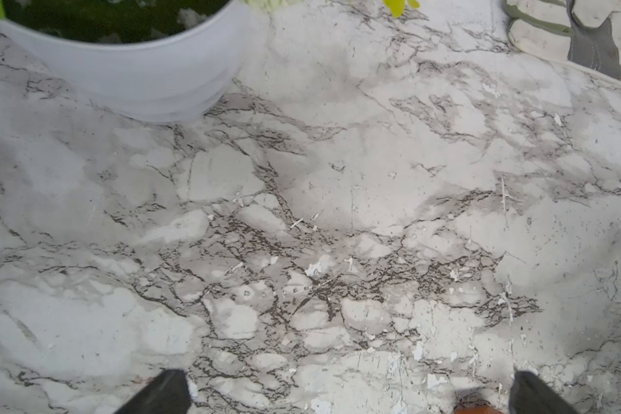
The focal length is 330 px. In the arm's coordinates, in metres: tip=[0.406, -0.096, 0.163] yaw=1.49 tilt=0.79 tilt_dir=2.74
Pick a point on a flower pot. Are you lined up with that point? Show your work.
Flower pot: at (162, 80)
Spot straight below the gripper: (280, 331)
Offset right in the image ~ -0.073 m
Offset up in the image ~ 0.117 m
Image right, in the arm's axes = (cos(yaw), sin(yaw)) = (cos(1.49), sin(1.49)) = (0.081, 0.997)
Image up, in the arm's axes = (-sin(yaw), cos(yaw)) = (-0.997, 0.081)
Move = offset right * image right + offset up * image up = -0.073 * (0.081, 0.997) + 0.117 * (-0.997, 0.081) = (-0.123, -0.063) m
New position = tip + move = (0.406, -0.096) + (-0.123, -0.063) = (0.283, -0.159) m
Distance to move = sqrt((-0.123)**2 + (-0.063)**2) = 0.138 m
Lined up (within 0.02 m)? 0.138 >= 0.02, so no
